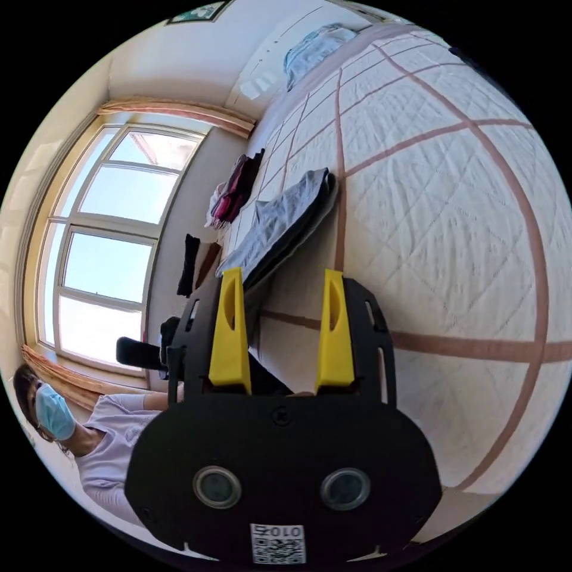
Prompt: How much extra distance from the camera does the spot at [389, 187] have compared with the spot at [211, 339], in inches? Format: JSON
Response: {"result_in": 2.0}

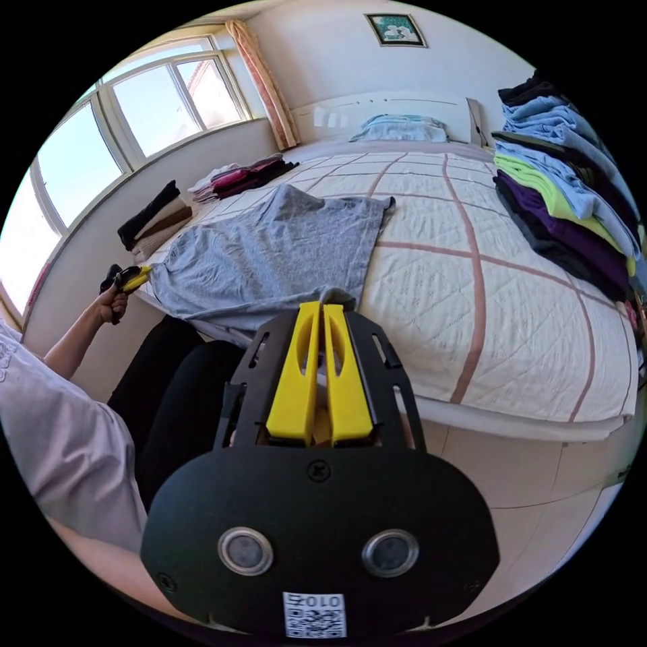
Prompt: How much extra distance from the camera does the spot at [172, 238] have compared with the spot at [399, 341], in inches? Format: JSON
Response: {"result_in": 17.8}

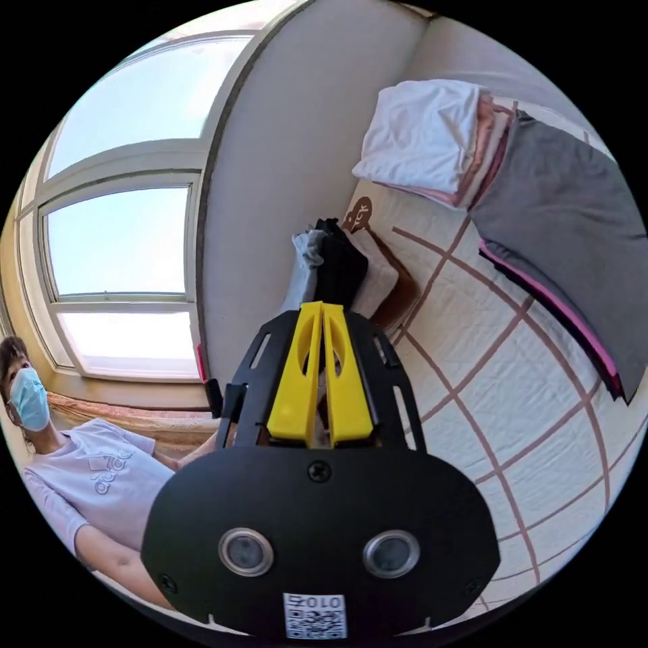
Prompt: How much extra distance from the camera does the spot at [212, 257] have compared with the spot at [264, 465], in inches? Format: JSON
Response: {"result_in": 16.6}

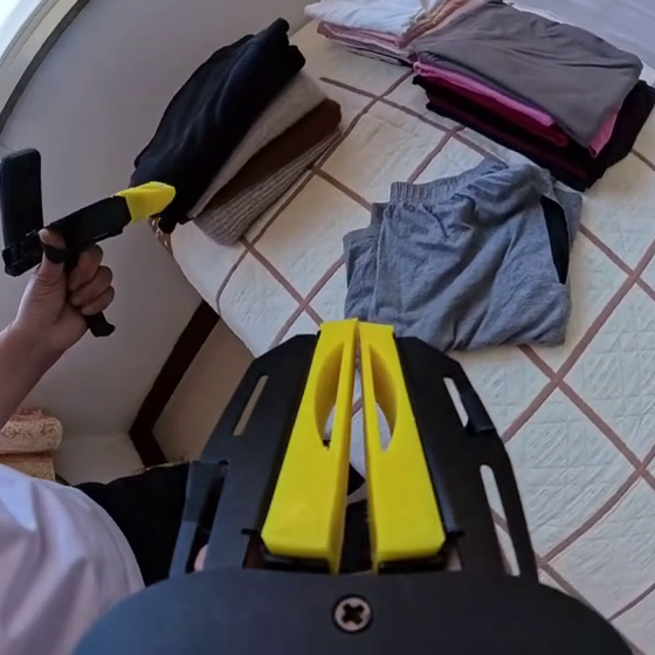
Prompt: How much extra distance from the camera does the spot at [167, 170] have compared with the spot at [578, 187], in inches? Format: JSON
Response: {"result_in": 3.3}

